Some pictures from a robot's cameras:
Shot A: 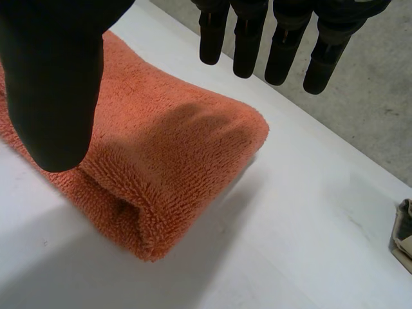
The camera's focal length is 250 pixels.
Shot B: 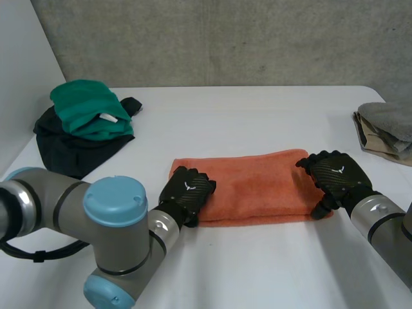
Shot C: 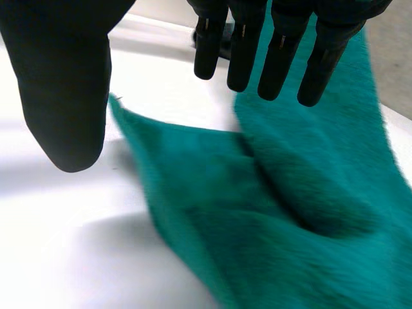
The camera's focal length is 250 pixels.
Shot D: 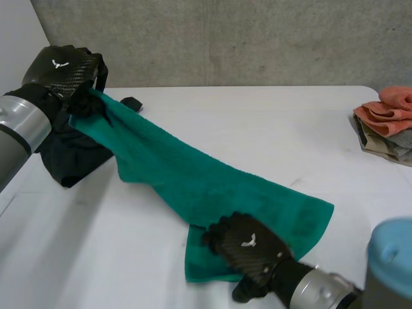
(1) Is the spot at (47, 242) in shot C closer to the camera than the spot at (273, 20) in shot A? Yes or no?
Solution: yes
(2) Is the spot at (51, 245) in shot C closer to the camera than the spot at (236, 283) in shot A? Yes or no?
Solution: no
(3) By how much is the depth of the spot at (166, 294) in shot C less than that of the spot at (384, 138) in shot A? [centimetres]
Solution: 41.1
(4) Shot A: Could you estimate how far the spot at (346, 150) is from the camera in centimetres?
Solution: 53.9
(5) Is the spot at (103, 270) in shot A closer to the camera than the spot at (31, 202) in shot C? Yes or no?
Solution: yes
